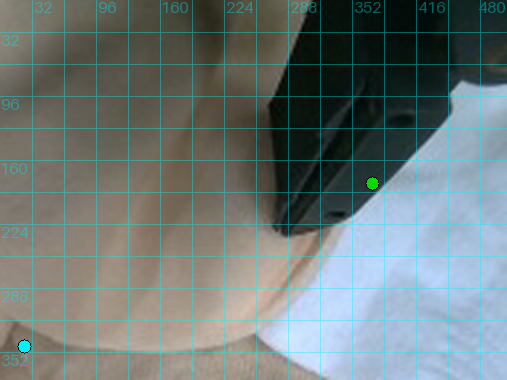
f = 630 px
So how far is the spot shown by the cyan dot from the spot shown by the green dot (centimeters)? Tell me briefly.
Straight line: 6.9 cm.
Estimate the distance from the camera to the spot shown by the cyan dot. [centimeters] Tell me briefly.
10.9 cm, roughly.
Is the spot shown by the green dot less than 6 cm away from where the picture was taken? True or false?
False.
